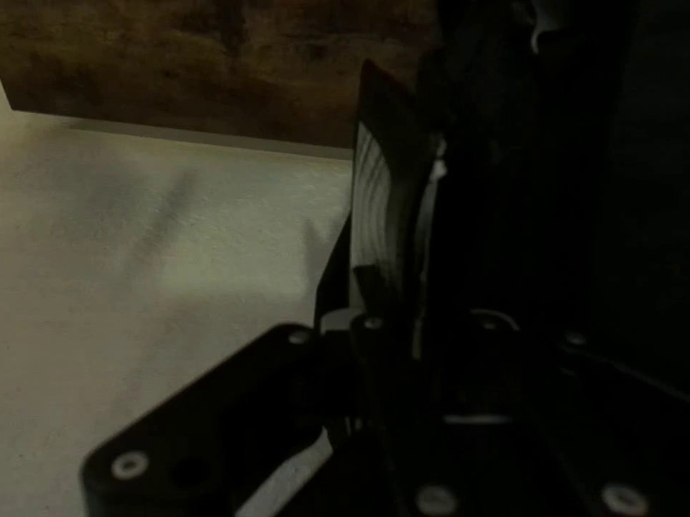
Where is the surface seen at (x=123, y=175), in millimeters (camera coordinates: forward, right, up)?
(532, -231, 86)

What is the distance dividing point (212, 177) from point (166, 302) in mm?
188

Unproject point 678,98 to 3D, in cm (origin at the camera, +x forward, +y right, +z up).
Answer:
(17.1, 10.3, 5.0)

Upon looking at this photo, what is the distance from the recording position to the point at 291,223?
464mm

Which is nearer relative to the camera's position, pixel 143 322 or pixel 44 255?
pixel 143 322

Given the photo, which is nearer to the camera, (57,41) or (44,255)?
(44,255)

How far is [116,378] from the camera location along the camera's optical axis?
0.325 m

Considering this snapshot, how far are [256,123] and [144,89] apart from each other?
124 mm

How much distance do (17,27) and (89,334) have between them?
1.232ft

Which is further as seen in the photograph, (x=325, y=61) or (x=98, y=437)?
(x=325, y=61)

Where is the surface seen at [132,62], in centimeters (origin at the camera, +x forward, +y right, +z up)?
(51.5, -21.4, 19.8)

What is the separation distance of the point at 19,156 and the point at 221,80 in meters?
0.264

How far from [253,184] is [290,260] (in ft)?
0.420

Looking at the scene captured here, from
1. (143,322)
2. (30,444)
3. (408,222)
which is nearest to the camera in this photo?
(408,222)

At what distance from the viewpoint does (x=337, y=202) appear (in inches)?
19.35

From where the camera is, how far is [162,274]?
0.406 meters

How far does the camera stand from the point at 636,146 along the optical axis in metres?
0.175

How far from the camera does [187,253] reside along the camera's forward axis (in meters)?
0.429

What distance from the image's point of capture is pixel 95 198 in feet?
1.628

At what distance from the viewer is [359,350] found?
11.1 centimetres

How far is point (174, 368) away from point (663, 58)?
0.967ft

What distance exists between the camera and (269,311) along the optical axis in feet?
1.229

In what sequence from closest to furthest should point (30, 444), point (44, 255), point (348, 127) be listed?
1. point (30, 444)
2. point (44, 255)
3. point (348, 127)
